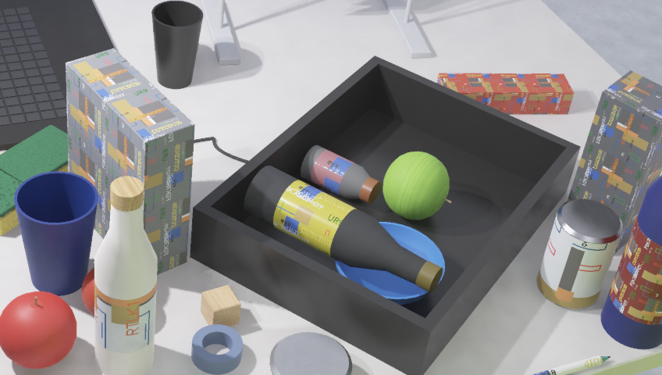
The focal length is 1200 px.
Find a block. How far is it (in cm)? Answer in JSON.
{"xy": [220, 306], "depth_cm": 127.2}
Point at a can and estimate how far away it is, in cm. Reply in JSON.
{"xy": [578, 253], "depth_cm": 132.2}
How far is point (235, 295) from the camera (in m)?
1.287
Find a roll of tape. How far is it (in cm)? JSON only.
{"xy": [214, 360], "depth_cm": 123.0}
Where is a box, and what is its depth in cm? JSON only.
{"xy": [131, 144], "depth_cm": 123.3}
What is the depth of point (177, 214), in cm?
130.3
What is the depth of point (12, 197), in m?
1.361
